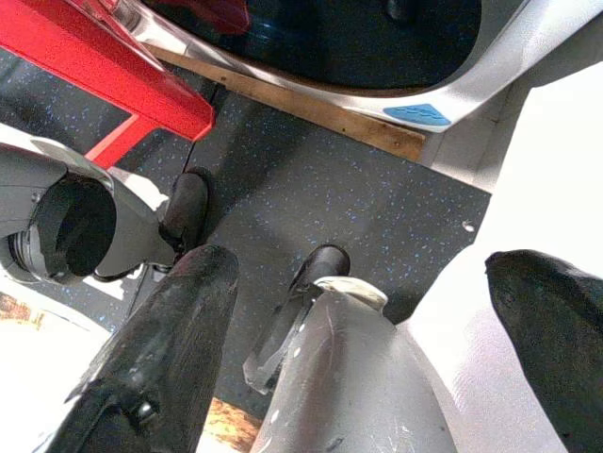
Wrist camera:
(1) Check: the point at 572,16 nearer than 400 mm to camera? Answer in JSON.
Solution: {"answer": true}
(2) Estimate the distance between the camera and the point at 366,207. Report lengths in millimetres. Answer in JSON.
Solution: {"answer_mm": 609}
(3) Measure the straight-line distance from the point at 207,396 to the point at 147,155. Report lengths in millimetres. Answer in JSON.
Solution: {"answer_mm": 636}
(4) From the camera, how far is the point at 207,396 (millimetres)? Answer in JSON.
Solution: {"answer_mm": 76}
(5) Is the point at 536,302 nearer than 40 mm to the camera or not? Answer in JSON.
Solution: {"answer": false}
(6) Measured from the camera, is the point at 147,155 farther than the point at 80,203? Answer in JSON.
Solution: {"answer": true}
